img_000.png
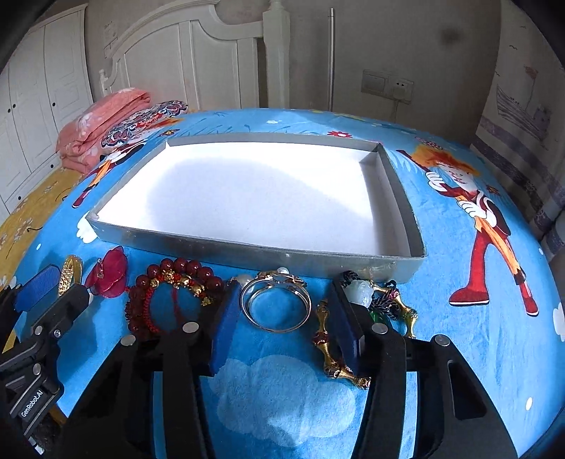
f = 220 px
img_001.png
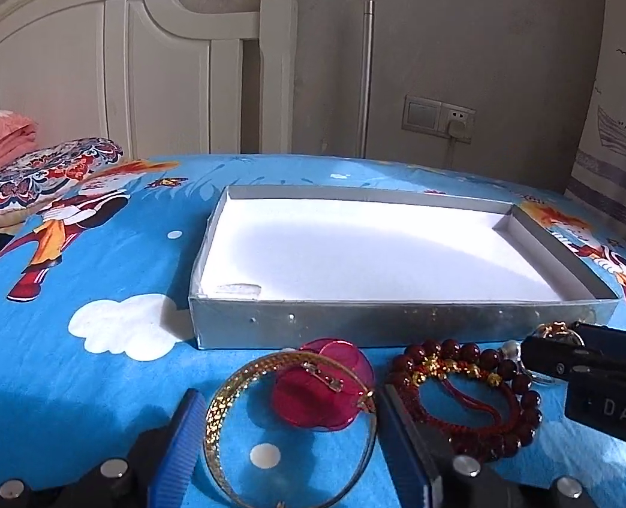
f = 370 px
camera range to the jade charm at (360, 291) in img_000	12 cm
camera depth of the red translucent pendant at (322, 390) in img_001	14 cm
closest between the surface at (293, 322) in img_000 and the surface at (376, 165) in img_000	the surface at (293, 322) in img_000
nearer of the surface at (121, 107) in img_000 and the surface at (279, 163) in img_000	the surface at (279, 163) in img_000
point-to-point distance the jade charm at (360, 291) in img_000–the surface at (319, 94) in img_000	79 cm
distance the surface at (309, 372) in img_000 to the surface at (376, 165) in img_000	23 cm
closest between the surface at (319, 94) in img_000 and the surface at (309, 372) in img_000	the surface at (309, 372) in img_000
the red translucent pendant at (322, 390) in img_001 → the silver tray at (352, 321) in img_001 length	5 cm
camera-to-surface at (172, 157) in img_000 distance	26 cm
